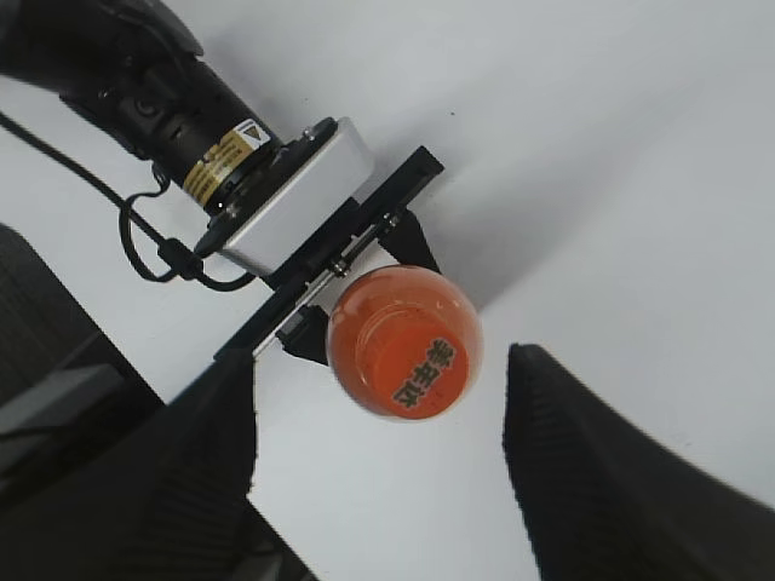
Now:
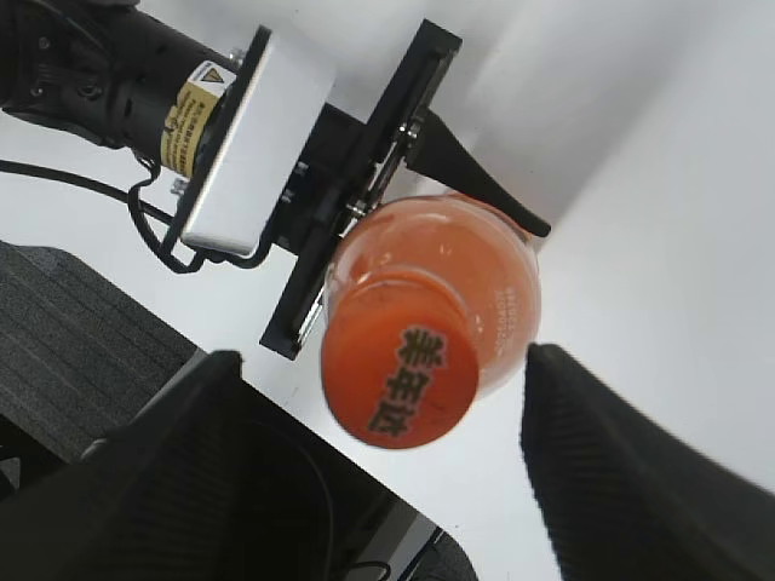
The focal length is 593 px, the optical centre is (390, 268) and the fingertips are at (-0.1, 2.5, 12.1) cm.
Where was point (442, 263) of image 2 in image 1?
[440, 310]
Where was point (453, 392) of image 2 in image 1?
[450, 386]
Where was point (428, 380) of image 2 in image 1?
[438, 374]
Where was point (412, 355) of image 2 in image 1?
[434, 356]
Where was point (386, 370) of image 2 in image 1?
[416, 361]
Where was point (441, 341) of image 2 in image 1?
[452, 352]
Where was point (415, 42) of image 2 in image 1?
[410, 160]
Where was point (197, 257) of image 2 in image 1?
[172, 271]
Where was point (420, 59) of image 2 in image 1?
[410, 172]
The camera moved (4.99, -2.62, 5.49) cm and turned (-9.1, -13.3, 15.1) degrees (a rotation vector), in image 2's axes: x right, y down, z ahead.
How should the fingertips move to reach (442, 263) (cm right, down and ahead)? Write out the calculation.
Same point in image 1: (440, 310)
Lens distortion: small
With the camera's turn undone = (440, 310) rotated by (9.1, 13.3, -15.1) degrees = (580, 182)
Parallax in x = 580 − 442 = 138 px
Pixels from centre = 580 − 390 = 190 px
Depth = (focal length × move right − pixels from centre × move ahead) / parallax = (593 × 4.99 − 190 × 5.49) / 138 = (2959.07 − 1043.1) / 138 = 1915.97 / 138 = 13.9 cm
Right of the camera = (x − centre x) × depth / focal length = (442 − 390) × 13.9 / 593 = 1.2 cm
Down from the camera = (y − centre y) × depth / focal length = (263 − 268) × 13.9 / 593 = -0.1 cm
From the fingertips = (right, down, depth) − fingertips = (1.2, -0.1, 13.9) − (-0.1, 2.5, 12.1) = (1.3, -2.6, 1.8) cm
Is that point where the fingertips would close? no
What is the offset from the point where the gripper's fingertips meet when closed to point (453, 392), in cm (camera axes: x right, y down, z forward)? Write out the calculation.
Same point in image 1: (450, 386)
Lens distortion: small
With the camera's turn undone = (450, 386) rotated by (9.1, 13.3, -15.1) degrees = (609, 256)
Parallax in x = 609 − 453 = 156 px
Pixels from centre = 609 − 390 = 219 px
Depth = (focal length × move right − pixels from centre × move ahead) / parallax = (593 × 4.99 − 219 × 5.49) / 156 = (2959.07 − 1202.31) / 156 = 1756.76 / 156 = 11.3 cm
Right of the camera = (x − centre x) × depth / focal length = (453 − 390) × 11.3 / 593 = 1.2 cm
Down from the camera = (y − centre y) × depth / focal length = (392 − 268) × 11.3 / 593 = 2.4 cm
From the fingertips = (right, down, depth) − fingertips = (1.2, 2.4, 11.3) − (-0.1, 2.5, 12.1) = (1.3, -0.1, -0.8) cm
Is that point where the fingertips would close? yes
